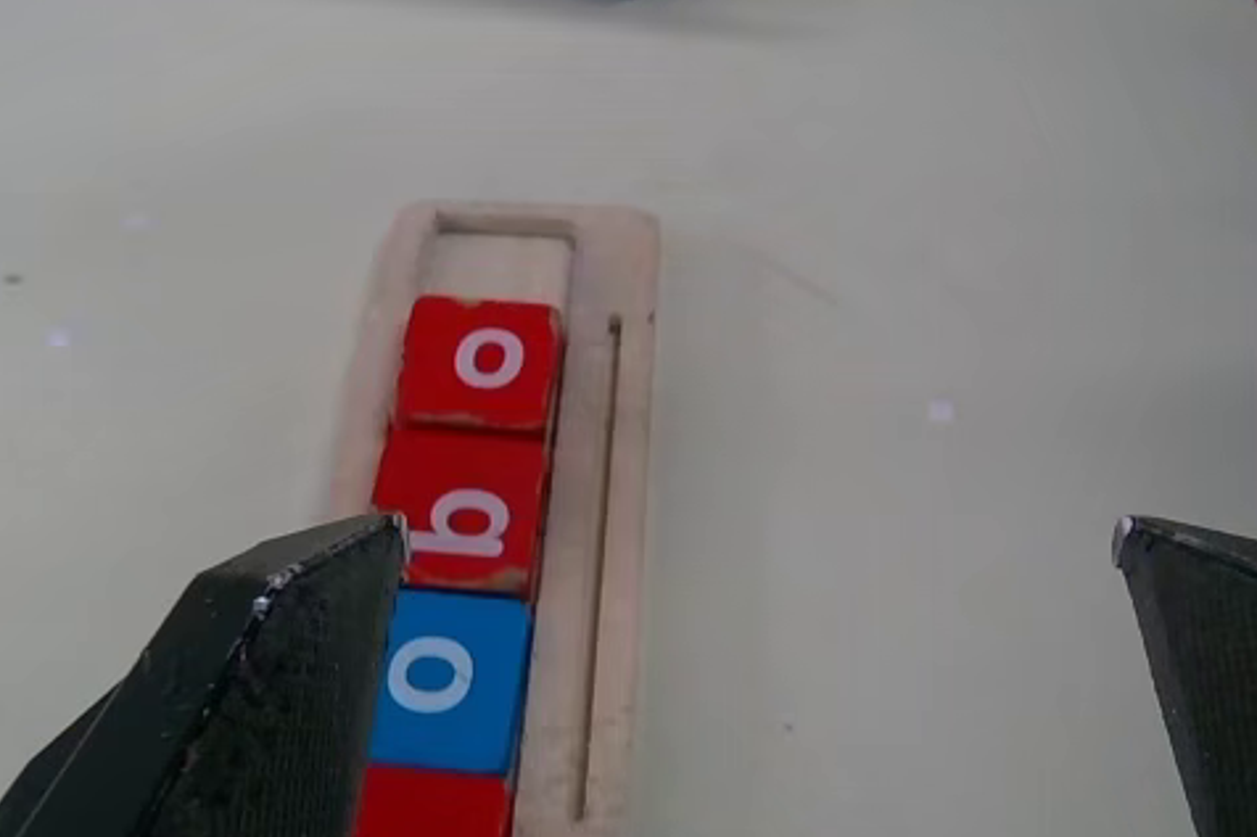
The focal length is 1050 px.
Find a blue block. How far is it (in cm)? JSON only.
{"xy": [452, 677], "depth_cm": 17.5}
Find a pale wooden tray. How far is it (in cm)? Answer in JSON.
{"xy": [582, 262], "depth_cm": 23.0}
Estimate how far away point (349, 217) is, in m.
0.234
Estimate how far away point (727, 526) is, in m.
0.200
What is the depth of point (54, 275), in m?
0.220
